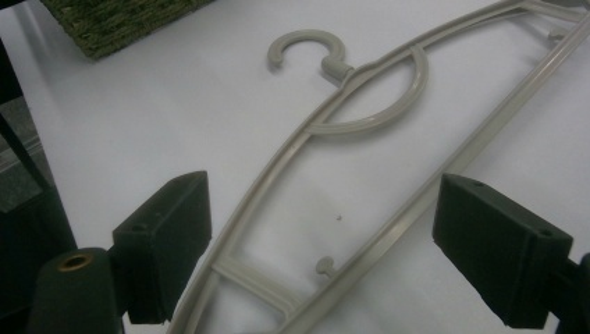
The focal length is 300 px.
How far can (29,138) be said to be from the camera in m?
1.171

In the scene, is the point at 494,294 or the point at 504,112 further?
the point at 504,112

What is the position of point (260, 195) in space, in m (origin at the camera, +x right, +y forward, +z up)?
(-0.022, 0.195, -0.018)

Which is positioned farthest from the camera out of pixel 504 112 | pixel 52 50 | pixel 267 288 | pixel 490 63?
pixel 52 50

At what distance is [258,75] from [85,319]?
9.08 inches

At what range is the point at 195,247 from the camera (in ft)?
0.284

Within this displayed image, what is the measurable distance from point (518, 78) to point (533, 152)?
0.067 m

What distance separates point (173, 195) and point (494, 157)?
0.193 metres

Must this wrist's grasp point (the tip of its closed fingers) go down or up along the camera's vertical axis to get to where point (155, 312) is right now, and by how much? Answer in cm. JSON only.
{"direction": "down", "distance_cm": 2.7}

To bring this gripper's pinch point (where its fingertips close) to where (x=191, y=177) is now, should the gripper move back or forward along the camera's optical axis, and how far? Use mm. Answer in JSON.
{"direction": "back", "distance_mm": 20}

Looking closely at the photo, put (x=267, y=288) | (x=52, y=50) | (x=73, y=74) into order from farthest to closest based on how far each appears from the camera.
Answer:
(x=52, y=50)
(x=73, y=74)
(x=267, y=288)

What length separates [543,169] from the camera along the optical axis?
0.182 m

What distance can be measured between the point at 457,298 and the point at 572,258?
0.210 feet

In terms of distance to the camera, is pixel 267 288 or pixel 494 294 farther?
pixel 267 288

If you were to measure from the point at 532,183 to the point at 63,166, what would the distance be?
321 mm

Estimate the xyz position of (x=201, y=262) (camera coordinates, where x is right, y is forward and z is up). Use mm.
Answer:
(-54, 175, -55)

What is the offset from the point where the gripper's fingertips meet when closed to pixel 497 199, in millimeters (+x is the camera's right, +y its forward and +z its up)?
(44, -34, -2)

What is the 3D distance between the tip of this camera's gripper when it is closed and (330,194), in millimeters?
79

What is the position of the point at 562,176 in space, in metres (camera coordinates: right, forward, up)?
(0.159, 0.178, -0.005)

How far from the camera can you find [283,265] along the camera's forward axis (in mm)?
170

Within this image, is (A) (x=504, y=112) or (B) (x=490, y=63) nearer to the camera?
(A) (x=504, y=112)

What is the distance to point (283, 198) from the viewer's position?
19.2cm

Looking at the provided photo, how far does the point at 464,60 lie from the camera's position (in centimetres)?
23.7

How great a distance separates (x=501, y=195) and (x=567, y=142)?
0.161 m

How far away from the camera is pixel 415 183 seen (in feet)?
0.614

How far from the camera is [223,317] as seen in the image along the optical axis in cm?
15.9

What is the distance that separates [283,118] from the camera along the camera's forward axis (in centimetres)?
22.7
